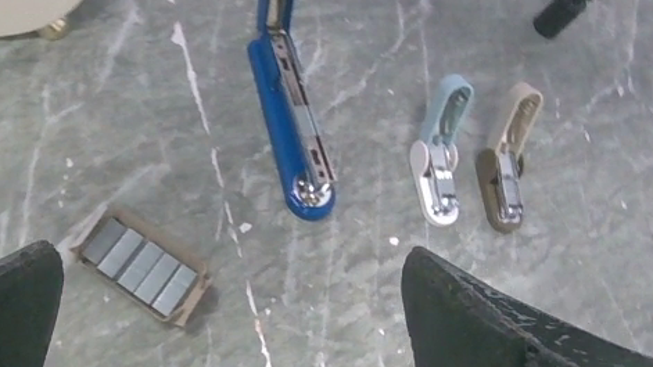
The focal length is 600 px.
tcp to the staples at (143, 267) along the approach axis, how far About 121 mm
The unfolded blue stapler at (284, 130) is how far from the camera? About 444 mm
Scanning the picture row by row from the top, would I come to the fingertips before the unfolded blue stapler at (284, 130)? No
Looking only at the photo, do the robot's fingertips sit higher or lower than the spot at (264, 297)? Higher
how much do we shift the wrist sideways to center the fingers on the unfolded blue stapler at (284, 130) Right by 27 mm
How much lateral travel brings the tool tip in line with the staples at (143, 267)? Left by 66 mm
